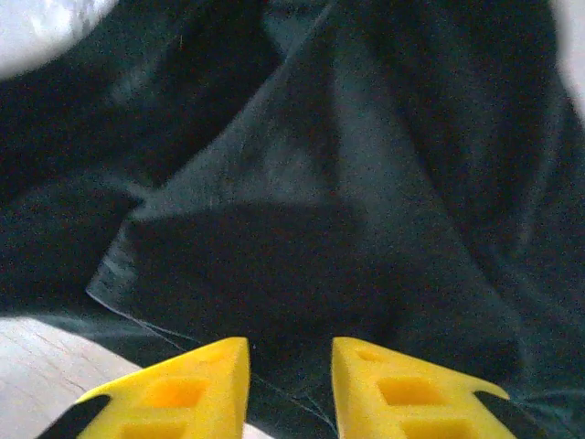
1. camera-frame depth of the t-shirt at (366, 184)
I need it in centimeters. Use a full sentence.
The t-shirt at (366, 184) appears at a camera distance of 14.5 cm.
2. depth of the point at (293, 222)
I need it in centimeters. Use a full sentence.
The point at (293, 222) appears at a camera distance of 14.3 cm.
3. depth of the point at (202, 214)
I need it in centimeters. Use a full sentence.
The point at (202, 214) appears at a camera distance of 13.7 cm.
